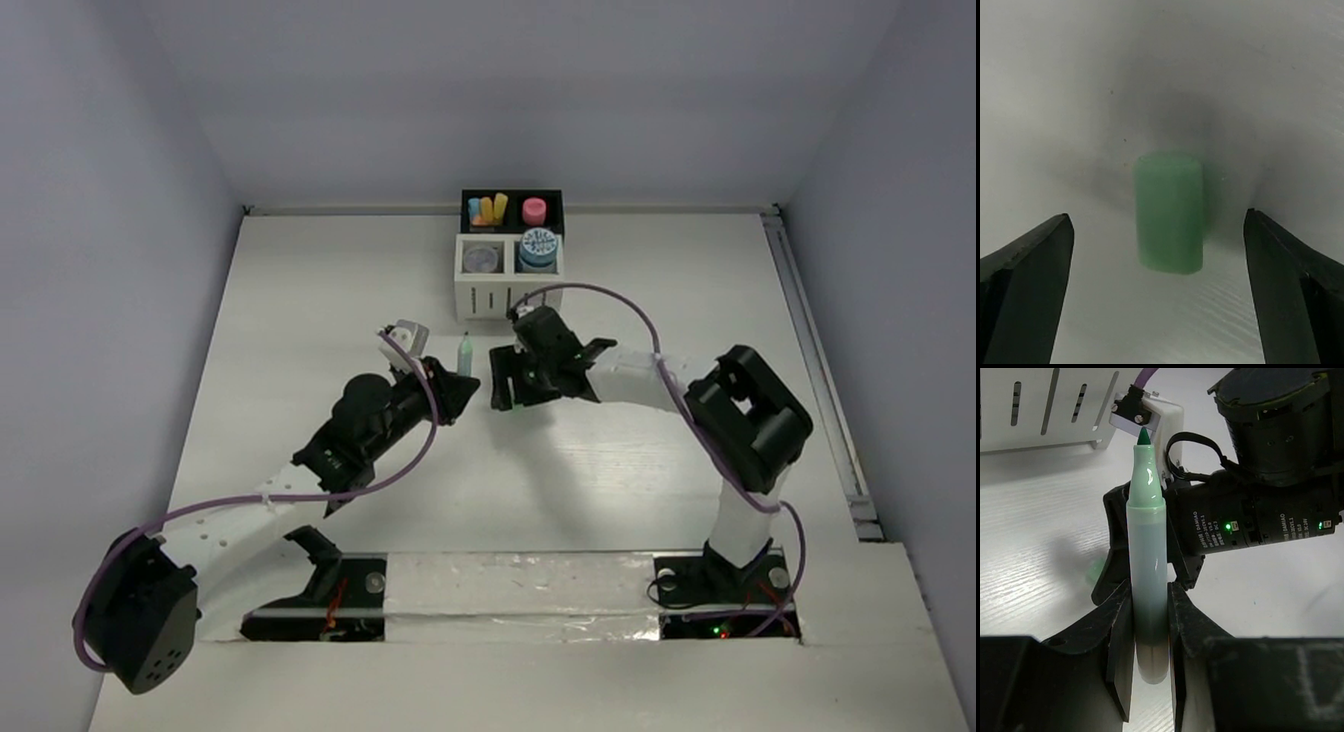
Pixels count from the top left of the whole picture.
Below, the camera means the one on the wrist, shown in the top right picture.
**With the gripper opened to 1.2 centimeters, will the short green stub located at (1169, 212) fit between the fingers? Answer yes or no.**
No

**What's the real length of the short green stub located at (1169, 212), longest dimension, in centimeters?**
4.1 centimeters

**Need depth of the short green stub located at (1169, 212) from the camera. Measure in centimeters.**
14.3 centimeters

